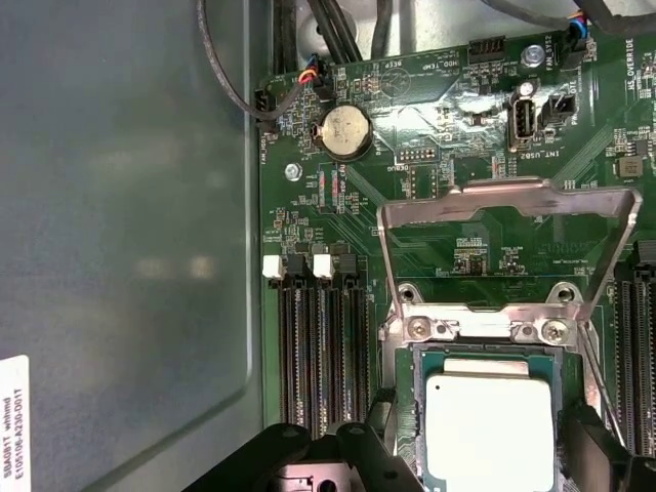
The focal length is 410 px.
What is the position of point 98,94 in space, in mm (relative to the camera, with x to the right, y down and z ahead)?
(-52, -36, 91)

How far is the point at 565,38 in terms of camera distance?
0.383 ft

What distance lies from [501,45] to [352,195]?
68 millimetres

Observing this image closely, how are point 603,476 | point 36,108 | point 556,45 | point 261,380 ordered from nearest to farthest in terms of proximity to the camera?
1. point 36,108
2. point 603,476
3. point 556,45
4. point 261,380

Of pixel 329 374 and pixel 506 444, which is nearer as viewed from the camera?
pixel 506 444

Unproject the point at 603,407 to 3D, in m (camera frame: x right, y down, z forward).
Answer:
(0.085, 0.047, 0.123)

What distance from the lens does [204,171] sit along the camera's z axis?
5.03 inches

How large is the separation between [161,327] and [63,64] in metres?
0.065

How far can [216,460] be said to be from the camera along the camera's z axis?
0.431 feet

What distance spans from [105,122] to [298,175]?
70 mm

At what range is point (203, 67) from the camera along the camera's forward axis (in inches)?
5.02

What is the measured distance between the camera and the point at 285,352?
15.0 centimetres

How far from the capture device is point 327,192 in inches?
5.80

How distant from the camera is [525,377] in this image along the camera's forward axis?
119mm

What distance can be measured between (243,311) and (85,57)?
90 millimetres

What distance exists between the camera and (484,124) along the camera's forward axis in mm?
133

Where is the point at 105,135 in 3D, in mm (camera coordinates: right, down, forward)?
(-51, -27, 93)

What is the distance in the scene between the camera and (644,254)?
108 mm

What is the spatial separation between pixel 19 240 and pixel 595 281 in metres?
0.145

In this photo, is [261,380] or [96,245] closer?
[96,245]

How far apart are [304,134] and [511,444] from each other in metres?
0.121

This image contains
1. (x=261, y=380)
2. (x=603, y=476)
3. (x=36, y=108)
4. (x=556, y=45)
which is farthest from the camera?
(x=261, y=380)

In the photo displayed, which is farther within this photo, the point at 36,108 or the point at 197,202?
the point at 197,202
